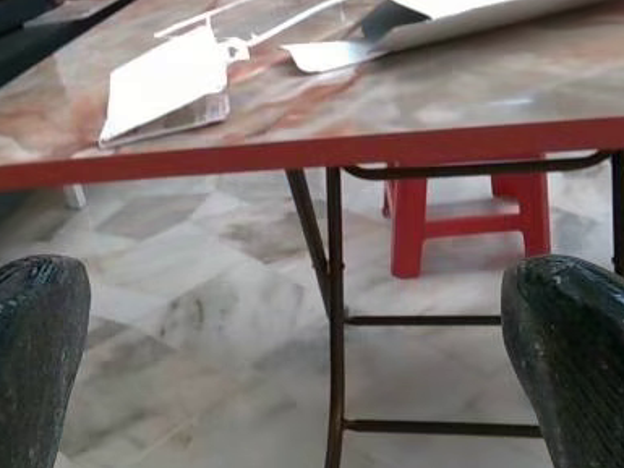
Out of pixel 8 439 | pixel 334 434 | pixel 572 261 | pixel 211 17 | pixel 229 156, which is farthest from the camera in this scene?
pixel 334 434

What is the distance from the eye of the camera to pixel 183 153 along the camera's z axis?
39.5 cm

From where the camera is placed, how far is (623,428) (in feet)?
0.242

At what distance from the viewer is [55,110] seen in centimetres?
49.9

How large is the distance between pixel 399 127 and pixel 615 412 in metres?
0.308

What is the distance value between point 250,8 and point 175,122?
33.3cm

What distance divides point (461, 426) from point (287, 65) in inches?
23.97

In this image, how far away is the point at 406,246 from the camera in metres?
1.450

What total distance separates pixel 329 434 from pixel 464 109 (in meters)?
0.659

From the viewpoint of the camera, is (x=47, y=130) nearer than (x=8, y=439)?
No

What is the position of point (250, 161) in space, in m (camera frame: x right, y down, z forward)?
(-0.037, -0.044, 0.393)

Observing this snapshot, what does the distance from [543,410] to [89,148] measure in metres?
0.380

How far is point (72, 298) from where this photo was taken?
0.311 feet

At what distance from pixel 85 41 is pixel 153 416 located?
2.439 ft

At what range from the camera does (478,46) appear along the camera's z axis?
0.471 m

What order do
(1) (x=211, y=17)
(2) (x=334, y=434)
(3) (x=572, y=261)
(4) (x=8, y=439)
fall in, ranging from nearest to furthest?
(4) (x=8, y=439) → (3) (x=572, y=261) → (1) (x=211, y=17) → (2) (x=334, y=434)

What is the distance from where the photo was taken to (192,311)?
4.770ft

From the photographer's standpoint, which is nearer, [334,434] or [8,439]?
[8,439]

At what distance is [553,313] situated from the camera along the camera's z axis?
88 millimetres

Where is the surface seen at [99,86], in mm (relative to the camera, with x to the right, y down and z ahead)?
(-177, -123, 537)

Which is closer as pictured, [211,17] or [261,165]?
[261,165]

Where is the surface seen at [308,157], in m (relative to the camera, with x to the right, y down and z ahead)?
(-0.002, -0.044, 0.387)

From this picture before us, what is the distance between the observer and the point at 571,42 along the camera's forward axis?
1.488ft
